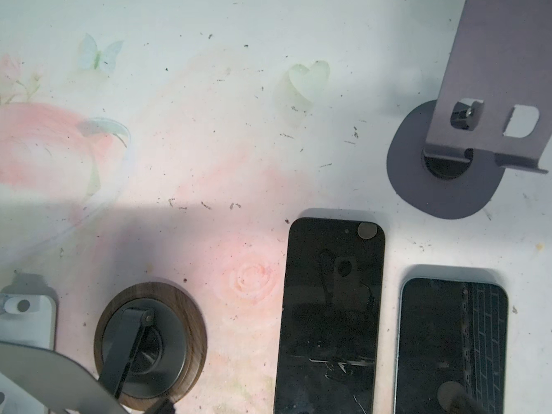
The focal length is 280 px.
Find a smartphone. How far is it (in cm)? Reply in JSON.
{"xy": [453, 315], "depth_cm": 19.8}
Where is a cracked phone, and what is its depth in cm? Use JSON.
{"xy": [335, 250], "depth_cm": 21.1}
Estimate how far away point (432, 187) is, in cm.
21.2
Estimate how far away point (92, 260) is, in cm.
24.1
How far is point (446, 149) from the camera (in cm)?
15.4
